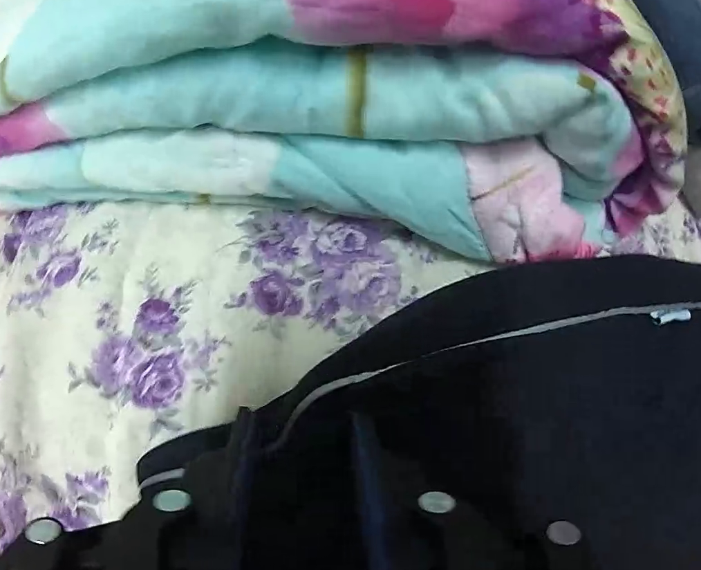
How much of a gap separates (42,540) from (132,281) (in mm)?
113

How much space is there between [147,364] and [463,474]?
0.376 ft

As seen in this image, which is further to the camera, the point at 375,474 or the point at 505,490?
the point at 505,490

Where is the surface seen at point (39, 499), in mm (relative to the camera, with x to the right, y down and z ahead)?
(-108, 74, 106)

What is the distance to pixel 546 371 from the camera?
0.470 feet

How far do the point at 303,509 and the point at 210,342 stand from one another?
66 millimetres

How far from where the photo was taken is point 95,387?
0.129 m

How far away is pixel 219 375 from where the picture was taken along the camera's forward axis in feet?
0.454

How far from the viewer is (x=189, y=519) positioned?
6.5 cm

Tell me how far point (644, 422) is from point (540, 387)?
53 millimetres

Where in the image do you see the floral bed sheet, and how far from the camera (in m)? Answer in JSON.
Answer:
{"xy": [27, 314], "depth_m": 0.141}

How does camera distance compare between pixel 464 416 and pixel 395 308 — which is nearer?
pixel 464 416

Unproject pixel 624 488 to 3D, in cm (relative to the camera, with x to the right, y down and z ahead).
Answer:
(10.7, 7.3, 12.4)

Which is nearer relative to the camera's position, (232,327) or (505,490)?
(505,490)

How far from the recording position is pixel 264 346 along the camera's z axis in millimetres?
145

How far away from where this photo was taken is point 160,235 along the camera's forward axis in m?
0.162

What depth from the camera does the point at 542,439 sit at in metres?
0.133

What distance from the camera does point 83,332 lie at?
0.453 ft
